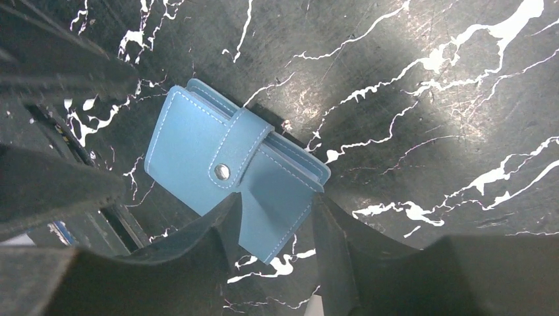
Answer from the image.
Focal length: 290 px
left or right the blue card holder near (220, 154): left
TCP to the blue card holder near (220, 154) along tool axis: 2.5 centimeters
